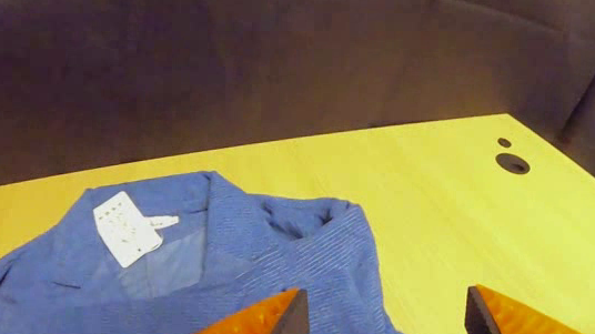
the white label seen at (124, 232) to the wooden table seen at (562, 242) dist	0.445 m
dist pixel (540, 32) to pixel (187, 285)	0.539 m
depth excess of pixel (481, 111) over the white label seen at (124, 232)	0.157 m
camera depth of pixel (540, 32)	0.371 m
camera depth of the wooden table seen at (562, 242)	0.285 m
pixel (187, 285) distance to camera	0.276 m
